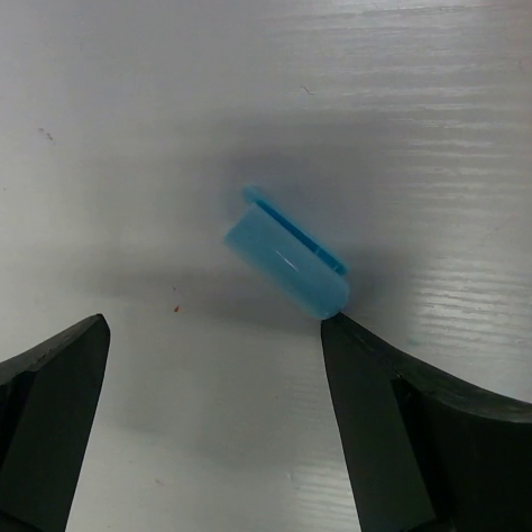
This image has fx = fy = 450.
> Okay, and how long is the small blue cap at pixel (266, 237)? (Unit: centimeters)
4.3 cm
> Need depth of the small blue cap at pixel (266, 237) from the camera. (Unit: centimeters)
13.7 cm
